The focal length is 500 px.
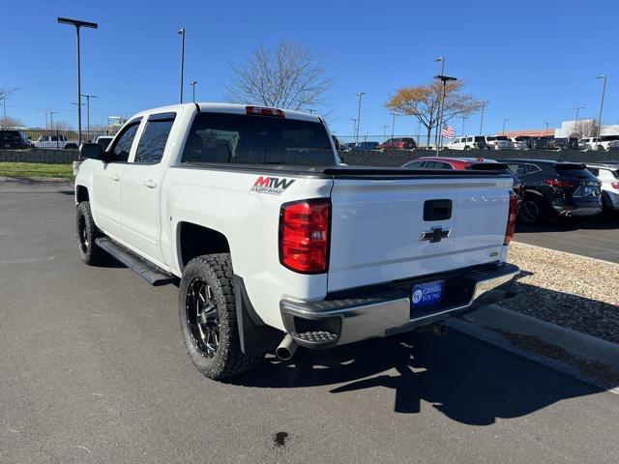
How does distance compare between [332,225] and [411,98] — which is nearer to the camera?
[332,225]

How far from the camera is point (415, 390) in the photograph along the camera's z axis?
351cm

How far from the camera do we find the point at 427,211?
10.4 feet

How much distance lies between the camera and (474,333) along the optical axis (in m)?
4.64

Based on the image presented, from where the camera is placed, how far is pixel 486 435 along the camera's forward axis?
2.99 metres

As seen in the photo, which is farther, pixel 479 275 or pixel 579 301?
pixel 579 301

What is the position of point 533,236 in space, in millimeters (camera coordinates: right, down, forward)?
(4699, 91, 10516)

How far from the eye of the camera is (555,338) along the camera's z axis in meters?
4.39

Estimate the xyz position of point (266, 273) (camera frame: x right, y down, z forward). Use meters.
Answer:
(-0.25, 0.24, 2.88)

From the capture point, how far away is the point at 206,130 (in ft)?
14.7

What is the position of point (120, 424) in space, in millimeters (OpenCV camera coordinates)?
(-1111, 1134, 2943)

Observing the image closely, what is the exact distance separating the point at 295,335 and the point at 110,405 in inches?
52.4

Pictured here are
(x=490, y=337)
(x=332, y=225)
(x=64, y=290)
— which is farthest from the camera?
(x=64, y=290)

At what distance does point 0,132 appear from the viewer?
102ft

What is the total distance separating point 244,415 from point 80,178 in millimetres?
4661

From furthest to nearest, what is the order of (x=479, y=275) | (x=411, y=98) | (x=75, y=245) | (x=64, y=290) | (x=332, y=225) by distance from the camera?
1. (x=411, y=98)
2. (x=75, y=245)
3. (x=64, y=290)
4. (x=479, y=275)
5. (x=332, y=225)

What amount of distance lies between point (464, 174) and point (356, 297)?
1249 mm

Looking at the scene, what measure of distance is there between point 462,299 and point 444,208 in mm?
686

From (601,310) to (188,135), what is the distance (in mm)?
4463

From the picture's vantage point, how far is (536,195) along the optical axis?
1195 cm

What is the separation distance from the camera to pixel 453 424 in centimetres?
310

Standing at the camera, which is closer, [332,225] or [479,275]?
[332,225]

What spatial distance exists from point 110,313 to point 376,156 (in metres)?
28.2
